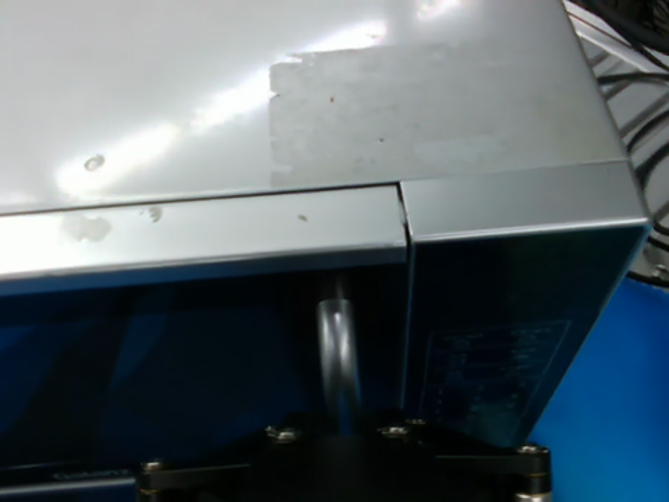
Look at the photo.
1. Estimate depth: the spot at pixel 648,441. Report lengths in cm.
39.4 cm.
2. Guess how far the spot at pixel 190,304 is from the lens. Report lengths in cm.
20.0 cm.
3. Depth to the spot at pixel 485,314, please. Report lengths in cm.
21.4 cm.
